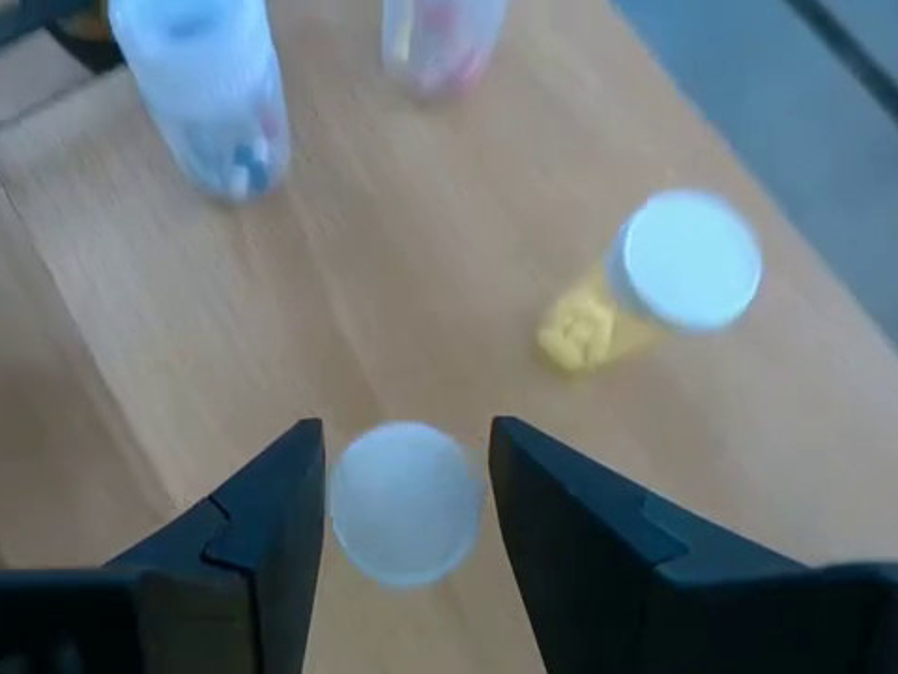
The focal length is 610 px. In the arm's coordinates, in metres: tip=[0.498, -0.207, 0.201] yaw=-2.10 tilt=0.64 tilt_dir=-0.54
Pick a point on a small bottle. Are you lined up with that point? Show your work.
Small bottle: pixel (403, 504)
Where the gripper would land, going straight down: (420, 441)
Error right in the picture: about -0.004 m
Error up in the picture: about -0.011 m
Picture right, in the arm's axes = (cos(yaw), sin(yaw)) = (cos(-2.10), sin(-2.10)) = (-0.505, -0.863)
Picture up, in the arm's axes = (-sin(yaw), cos(yaw)) = (0.863, -0.505)
Move = error right * picture right + error up * picture up = -0.004 * (-0.505, -0.863) + (-0.011) * (0.863, -0.505) = (-0.007, 0.009) m
Goal = tip + move = (0.498, -0.207) + (-0.007, 0.009) = (0.491, -0.198) m
Length of the move = sqrt((-0.007)^2 + 0.009^2) = 0.011 m
Lined up (within 0.02 m)? 0.011 < 0.02, so yes
